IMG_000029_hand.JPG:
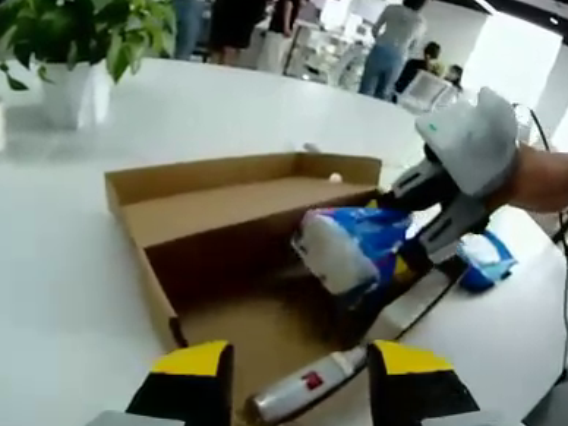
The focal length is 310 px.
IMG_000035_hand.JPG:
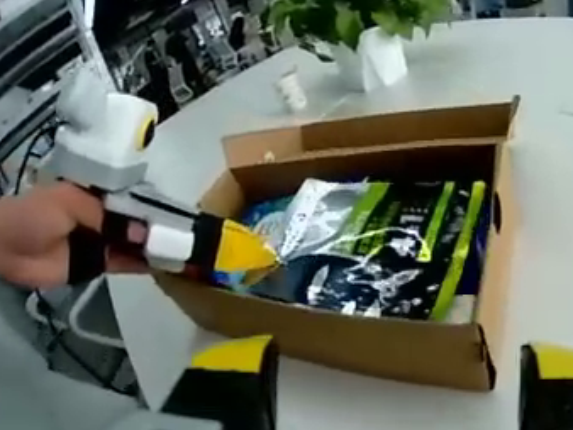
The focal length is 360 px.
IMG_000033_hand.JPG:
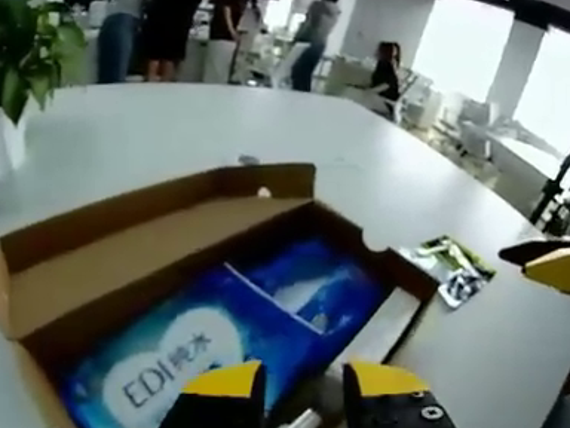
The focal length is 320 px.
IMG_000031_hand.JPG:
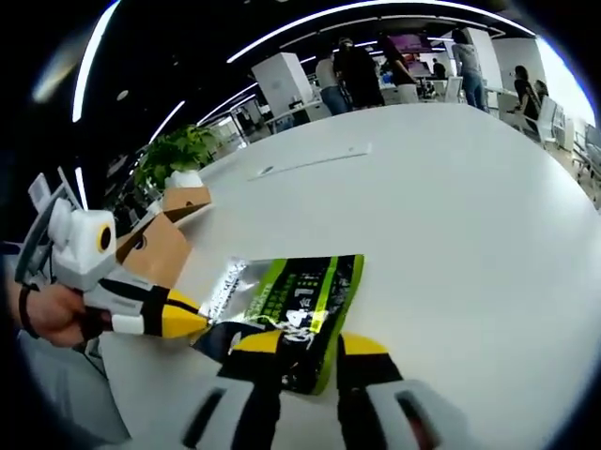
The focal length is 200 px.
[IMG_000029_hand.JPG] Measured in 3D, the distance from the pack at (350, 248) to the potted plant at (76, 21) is 47.8 cm.
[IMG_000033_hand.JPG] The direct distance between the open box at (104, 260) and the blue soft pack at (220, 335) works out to 11.7 cm.
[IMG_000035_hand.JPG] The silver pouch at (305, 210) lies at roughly 29.4 cm from the camera.
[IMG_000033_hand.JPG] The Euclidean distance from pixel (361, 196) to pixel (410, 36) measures 596.1 cm.
